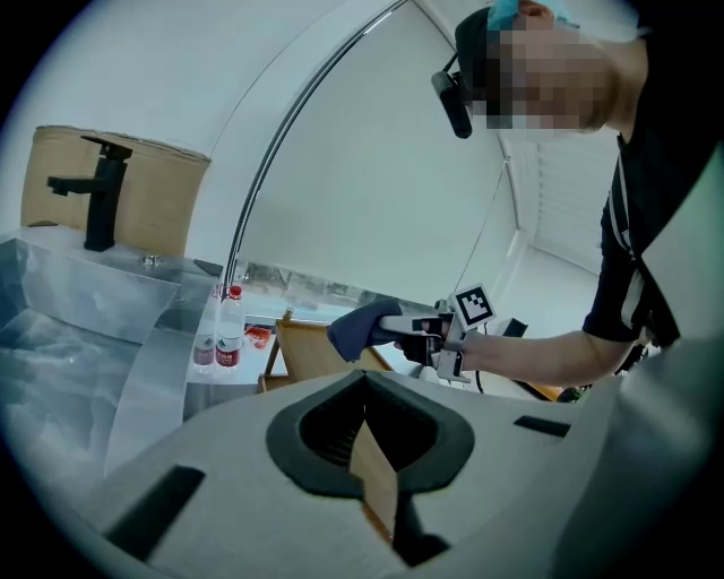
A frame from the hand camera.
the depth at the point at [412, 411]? From where the picture was taken, the point at [412, 411] is about 6.1 centimetres away.
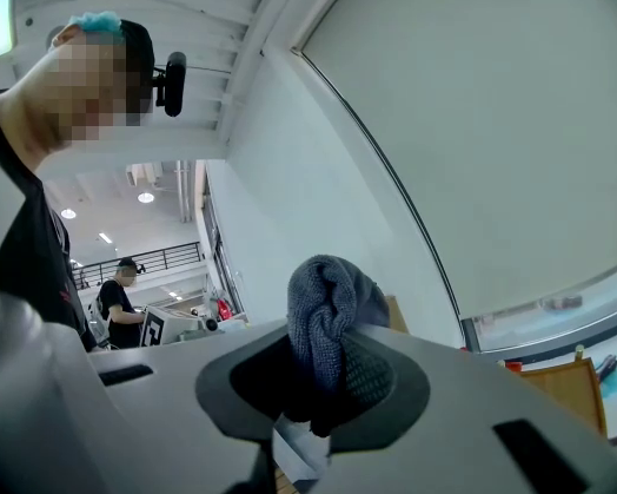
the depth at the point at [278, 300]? From where the picture was taken, the point at [278, 300] is about 146.6 centimetres away.
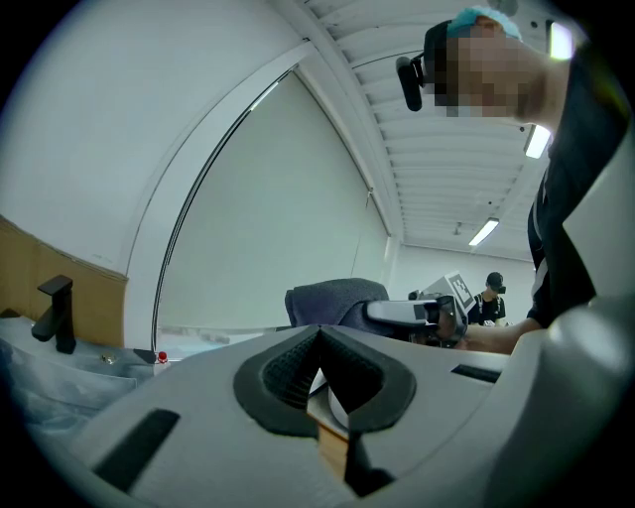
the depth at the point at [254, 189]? From where the picture was taken, the point at [254, 189] is about 76.0 centimetres away.
